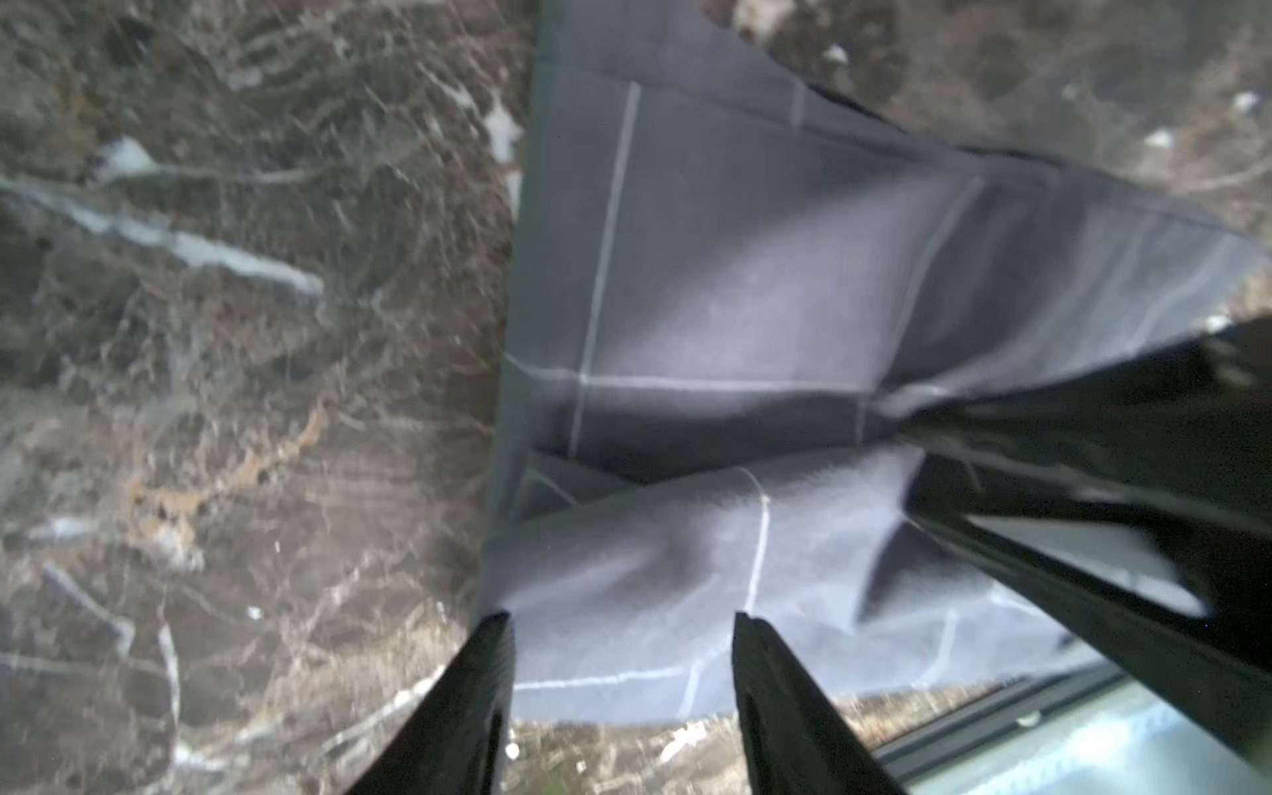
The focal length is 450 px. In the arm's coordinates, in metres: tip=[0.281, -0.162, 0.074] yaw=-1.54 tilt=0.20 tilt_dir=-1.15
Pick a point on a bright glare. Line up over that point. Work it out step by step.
Bright glare: pixel (1097, 743)
Spot straight below the gripper: (595, 481)
Error right in the image ≈ 0.330 m
Error up in the image ≈ -0.235 m
Image right, in the arm's axes = (cos(yaw), sin(yaw)) = (cos(-1.54), sin(-1.54)) = (0.031, -1.000)
Image up, in the arm's axes = (-sin(yaw), cos(yaw)) = (1.000, 0.031)
Move = error right * image right + error up * image up = 0.330 * (0.031, -1.000) + (-0.235) * (1.000, 0.031) = (-0.225, -0.337) m
Goal = tip + move = (0.281, -0.162) + (-0.225, -0.337) = (0.056, -0.499) m
Length of the move = sqrt((-0.225)^2 + (-0.337)^2) = 0.405 m
Lined up before moving (within 0.02 m)? 0.405 >= 0.02, so no
